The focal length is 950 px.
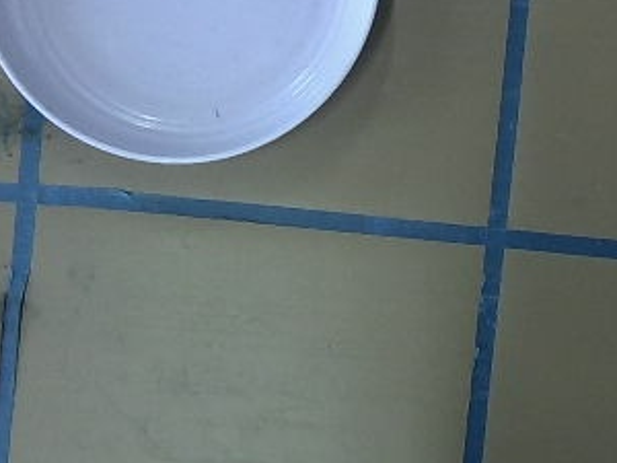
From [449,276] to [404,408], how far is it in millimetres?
71

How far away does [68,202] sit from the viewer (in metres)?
0.50

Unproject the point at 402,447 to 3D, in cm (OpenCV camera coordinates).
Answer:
(4.8, 11.0, 48.5)

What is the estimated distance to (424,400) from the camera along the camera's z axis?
1.586 ft

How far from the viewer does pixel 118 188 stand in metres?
0.50

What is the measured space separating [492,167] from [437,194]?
32 millimetres

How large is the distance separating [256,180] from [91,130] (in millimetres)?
82

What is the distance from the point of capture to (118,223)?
1.638 feet

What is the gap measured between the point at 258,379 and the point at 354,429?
55 millimetres

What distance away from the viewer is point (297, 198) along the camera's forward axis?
489mm

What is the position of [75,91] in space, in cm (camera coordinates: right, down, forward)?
(-11.5, -7.0, 49.0)

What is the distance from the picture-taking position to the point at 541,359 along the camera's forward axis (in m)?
0.48

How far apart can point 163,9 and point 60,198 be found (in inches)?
4.29

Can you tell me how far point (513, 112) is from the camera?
1.564ft

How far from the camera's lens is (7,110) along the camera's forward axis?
504 mm

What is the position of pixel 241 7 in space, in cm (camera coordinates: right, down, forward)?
(-3.3, -11.4, 48.8)

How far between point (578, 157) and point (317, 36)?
146mm

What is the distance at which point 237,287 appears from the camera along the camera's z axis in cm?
49.3
